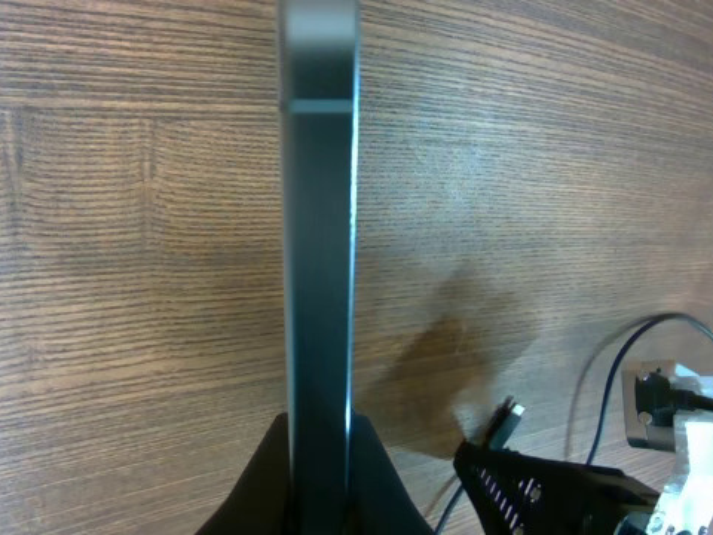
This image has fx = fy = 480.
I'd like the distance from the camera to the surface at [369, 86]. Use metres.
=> 0.18 m
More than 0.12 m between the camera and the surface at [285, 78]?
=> no
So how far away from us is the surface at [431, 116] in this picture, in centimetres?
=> 20 cm
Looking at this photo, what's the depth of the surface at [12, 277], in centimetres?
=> 14 cm
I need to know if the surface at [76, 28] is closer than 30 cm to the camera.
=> yes
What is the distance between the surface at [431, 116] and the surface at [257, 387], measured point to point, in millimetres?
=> 133 mm
